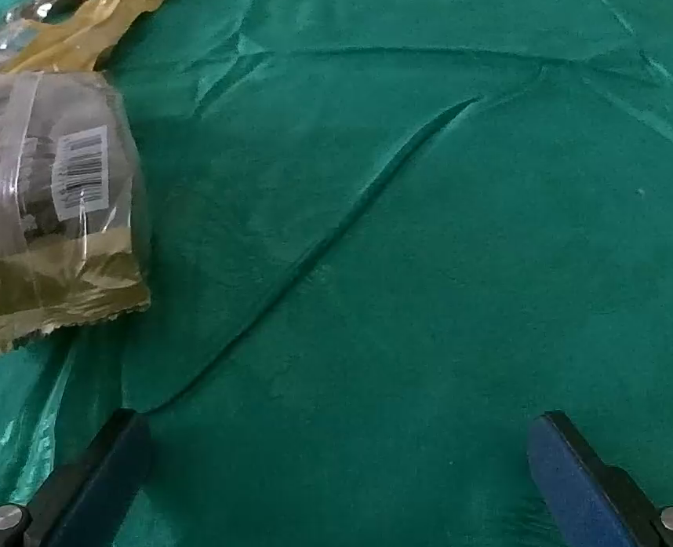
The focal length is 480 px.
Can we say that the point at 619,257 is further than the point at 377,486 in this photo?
Yes

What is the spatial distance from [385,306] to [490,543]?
2.67 inches

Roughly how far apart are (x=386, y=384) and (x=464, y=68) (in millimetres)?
156

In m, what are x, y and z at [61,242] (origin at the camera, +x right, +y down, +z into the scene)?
(-0.061, -0.007, 0.095)

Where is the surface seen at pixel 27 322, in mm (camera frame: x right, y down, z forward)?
(-71, 11, 95)

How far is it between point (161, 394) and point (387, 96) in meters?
0.14

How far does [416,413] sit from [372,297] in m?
0.04

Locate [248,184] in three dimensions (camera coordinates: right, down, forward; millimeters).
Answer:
(-30, -30, 160)

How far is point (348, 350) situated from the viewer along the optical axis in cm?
12.3

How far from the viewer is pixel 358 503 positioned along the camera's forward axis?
10.1 cm

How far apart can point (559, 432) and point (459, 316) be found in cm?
4.5

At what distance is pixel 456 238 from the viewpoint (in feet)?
0.47

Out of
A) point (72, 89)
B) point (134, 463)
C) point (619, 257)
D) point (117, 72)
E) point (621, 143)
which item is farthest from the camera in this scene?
point (117, 72)

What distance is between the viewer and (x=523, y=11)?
0.25 metres

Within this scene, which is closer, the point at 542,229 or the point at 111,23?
the point at 542,229

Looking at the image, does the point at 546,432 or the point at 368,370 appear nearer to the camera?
the point at 546,432

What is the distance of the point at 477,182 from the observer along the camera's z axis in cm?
15.9

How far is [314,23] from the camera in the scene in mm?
231

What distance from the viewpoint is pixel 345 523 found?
9.8 cm

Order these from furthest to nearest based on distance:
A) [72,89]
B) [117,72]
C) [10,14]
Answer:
[10,14], [117,72], [72,89]

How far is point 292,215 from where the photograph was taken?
0.15m

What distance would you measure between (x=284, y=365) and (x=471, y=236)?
2.73 inches

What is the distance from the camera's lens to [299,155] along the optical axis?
168mm
